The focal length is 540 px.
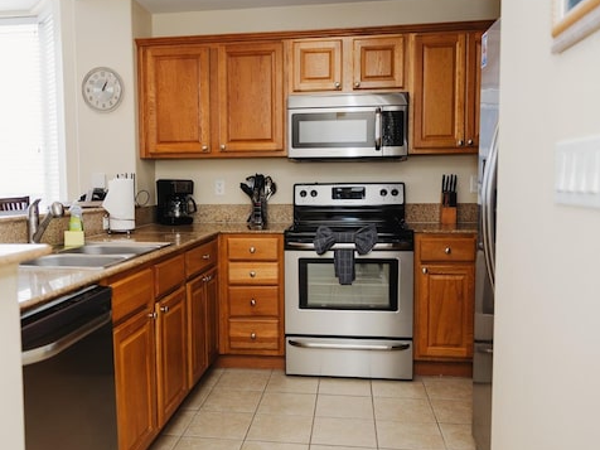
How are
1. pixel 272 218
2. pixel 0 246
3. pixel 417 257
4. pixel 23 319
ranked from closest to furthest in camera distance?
pixel 0 246, pixel 23 319, pixel 417 257, pixel 272 218

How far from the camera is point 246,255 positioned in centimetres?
330

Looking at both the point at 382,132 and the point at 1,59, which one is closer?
the point at 382,132

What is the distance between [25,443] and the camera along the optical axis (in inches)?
48.6

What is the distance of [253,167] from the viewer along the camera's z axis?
3867mm

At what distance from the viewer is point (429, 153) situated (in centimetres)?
348

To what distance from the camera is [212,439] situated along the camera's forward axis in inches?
95.5

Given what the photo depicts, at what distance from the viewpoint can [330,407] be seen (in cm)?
283

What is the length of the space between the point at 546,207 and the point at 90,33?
3343mm

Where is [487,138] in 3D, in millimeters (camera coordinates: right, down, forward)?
(724, -338, 2163)

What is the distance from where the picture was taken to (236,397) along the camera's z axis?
9.60 ft

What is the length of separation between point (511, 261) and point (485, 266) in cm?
92

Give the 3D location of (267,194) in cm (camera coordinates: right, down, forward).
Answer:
(-23, -22, 384)

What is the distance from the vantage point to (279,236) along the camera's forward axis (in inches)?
130

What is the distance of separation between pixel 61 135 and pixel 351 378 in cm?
292

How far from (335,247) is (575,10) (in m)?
2.37

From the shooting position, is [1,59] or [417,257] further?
[1,59]

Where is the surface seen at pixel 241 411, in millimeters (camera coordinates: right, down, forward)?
(-301, 955, 2743)

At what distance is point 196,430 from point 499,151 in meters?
1.90

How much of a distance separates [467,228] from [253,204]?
1.38 meters

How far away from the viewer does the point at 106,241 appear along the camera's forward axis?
2.69m

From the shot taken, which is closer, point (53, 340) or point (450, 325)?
point (53, 340)

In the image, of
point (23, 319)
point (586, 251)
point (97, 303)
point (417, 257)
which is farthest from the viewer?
point (417, 257)
